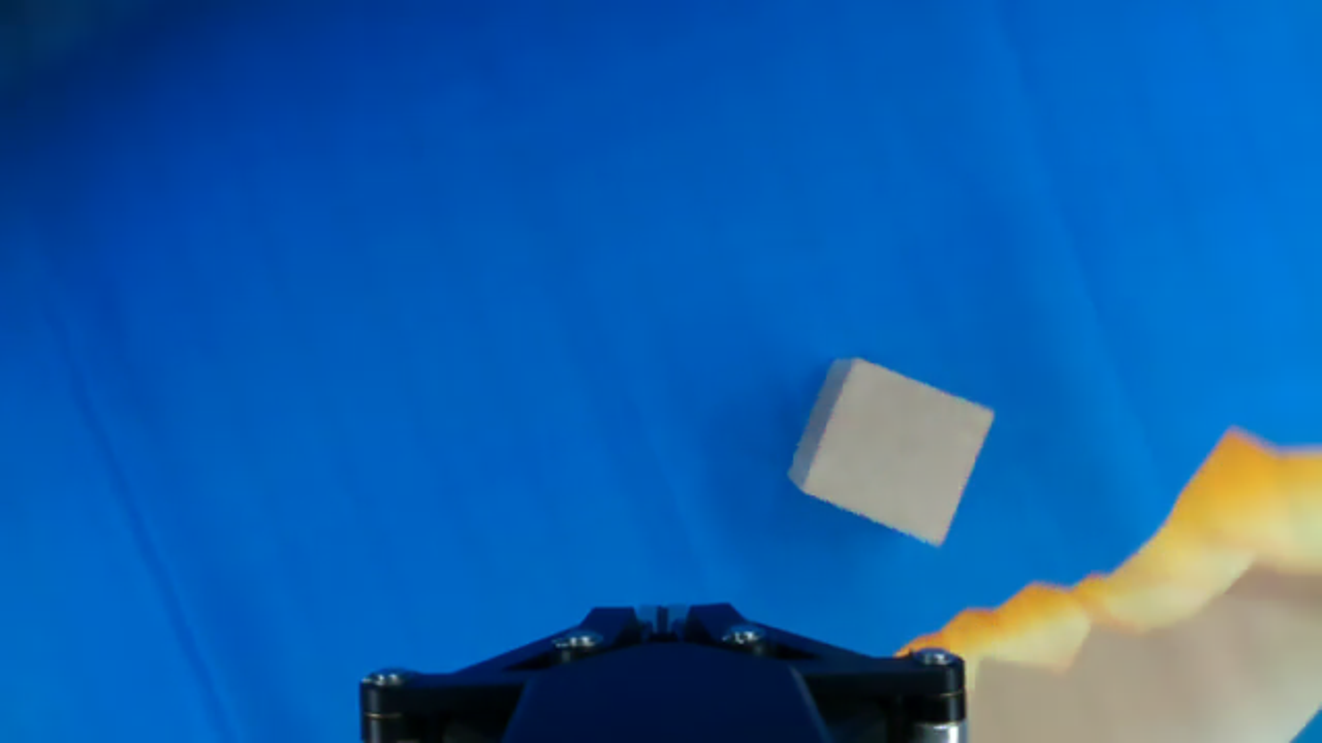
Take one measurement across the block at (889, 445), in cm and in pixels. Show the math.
Physical span ≈ 5.8 cm
Edges: (862, 514), (916, 380)
Apparent span = √((916 − 862)² + (514 − 380)²) = 144 px
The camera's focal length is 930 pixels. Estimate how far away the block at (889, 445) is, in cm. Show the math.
Distance from the camera = focal length × physical span ÷ apparent span = 930 × 5.8 ÷ 144 = 37.5 cm
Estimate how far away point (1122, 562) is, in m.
0.423
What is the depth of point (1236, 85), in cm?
42.0
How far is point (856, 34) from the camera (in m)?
0.432
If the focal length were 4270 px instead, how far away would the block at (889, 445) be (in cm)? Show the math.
Distance from the camera = focal length × physical span ÷ apparent span = 4270 × 5.8 ÷ 144 = 172.0 cm
